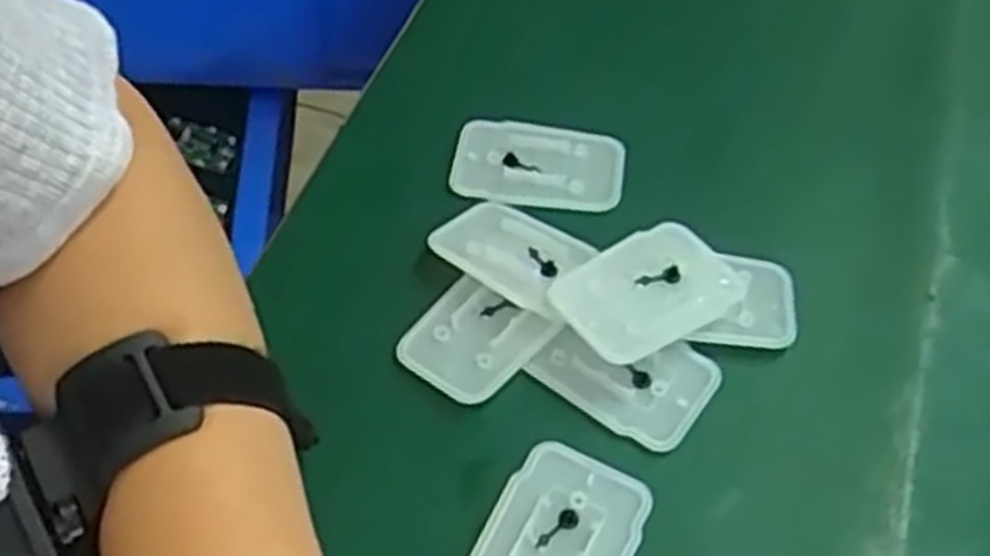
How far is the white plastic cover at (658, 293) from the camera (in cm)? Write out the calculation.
Endpoints: (576, 332), (715, 252)
Actual span ≈ 5.8 cm
Span in pixels = √((715 - 576)² + (332 - 252)²) = 160 px
Focal length ≈ 1020 px
Depth = focal length × actual span / span in pixels = 1020 × 5.8 / 160 = 37.0 cm
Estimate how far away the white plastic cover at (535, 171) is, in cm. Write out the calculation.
Endpoints: (454, 153), (623, 180)
Actual span ≈ 7.2 cm
Span in pixels = √((623 - 454)² + (180 - 153)²) = 171 px
Depth = focal length × actual span / span in pixels = 1020 × 7.2 / 171 = 42.9 cm
